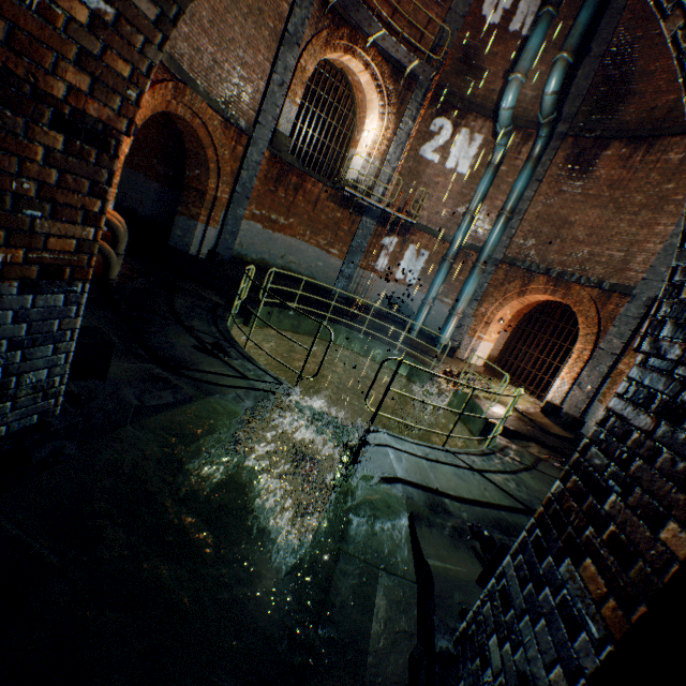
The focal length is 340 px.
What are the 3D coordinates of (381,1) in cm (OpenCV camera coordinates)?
(136, -1217, 1223)

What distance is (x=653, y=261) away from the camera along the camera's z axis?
32.9 feet

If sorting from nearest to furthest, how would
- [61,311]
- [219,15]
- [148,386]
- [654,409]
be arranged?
[654,409]
[61,311]
[148,386]
[219,15]

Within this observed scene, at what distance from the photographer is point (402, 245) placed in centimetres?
1536

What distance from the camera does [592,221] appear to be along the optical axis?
39.5ft

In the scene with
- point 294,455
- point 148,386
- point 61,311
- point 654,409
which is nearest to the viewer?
point 654,409

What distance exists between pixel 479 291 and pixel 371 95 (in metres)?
9.03

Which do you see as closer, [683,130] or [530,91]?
[683,130]

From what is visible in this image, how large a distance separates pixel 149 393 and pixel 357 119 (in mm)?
16845

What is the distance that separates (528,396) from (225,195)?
14.7 metres

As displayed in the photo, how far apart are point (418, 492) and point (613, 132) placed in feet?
47.9

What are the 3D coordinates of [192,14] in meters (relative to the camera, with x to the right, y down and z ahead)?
(-3.57, -7.78, 8.12)

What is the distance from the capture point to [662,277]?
9625 millimetres

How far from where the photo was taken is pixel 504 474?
604cm

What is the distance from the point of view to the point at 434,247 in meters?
15.1

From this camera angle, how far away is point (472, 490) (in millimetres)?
5020

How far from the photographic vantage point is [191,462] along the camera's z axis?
11.2ft

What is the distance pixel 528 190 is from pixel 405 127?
5528 mm

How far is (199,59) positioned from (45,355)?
33.1 ft

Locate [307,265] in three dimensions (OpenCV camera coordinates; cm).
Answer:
(-157, -340, 1502)

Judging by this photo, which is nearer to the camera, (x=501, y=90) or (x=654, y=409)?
(x=654, y=409)

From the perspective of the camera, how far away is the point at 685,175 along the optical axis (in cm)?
1011
